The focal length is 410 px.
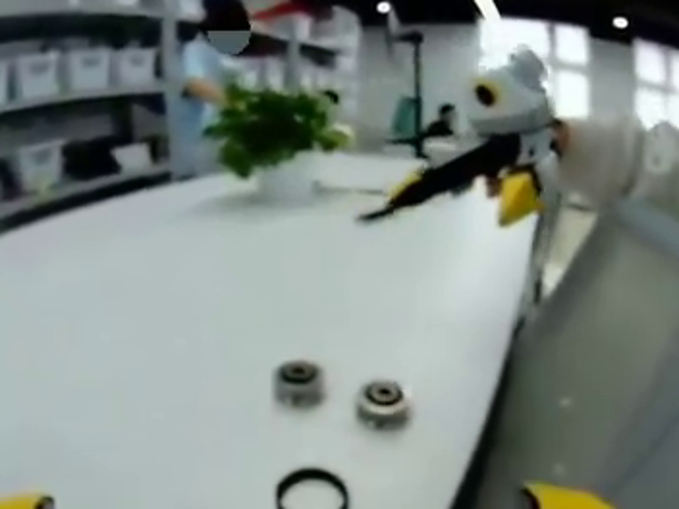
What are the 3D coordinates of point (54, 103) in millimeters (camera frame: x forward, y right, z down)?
(1778, -1523, -912)

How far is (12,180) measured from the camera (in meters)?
1.88

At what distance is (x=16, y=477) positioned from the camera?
194 mm

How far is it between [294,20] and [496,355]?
3779 millimetres

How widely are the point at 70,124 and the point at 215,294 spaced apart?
102.73 inches

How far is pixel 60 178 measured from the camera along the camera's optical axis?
2006 mm

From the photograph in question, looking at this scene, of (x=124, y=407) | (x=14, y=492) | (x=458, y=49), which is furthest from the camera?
(x=458, y=49)

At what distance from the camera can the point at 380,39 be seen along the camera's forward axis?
501.0cm

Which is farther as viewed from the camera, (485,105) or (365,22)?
(365,22)

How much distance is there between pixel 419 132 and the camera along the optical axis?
2.23m

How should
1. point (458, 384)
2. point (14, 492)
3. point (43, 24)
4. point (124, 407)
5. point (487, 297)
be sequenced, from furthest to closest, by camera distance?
point (43, 24) → point (487, 297) → point (458, 384) → point (124, 407) → point (14, 492)

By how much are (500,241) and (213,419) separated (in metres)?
0.64

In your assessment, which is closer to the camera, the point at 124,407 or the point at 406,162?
the point at 124,407

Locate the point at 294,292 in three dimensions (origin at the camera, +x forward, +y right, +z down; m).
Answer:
(0.516, -0.057, 0.047)

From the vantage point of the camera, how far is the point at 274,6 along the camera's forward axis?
3700 millimetres

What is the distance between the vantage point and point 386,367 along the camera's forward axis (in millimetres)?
366

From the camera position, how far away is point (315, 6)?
4.09 meters

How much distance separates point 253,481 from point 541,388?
0.793 ft

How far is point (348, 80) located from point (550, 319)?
466.9 centimetres

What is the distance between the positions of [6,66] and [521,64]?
7.584 ft

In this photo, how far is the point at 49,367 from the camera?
0.33 m

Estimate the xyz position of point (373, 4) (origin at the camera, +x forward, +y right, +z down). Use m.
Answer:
(4.928, 0.581, -3.458)
